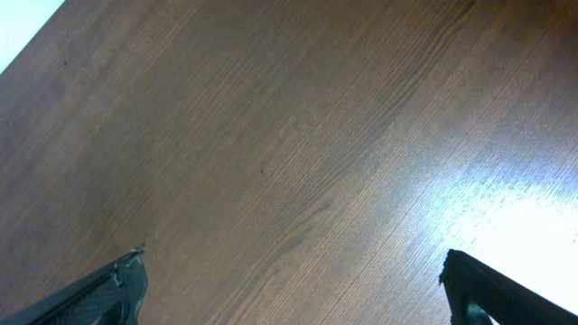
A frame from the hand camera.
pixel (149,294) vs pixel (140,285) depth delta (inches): 9.5
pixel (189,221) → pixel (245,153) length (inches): 4.0
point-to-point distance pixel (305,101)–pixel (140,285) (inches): 11.4
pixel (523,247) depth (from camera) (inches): 12.7
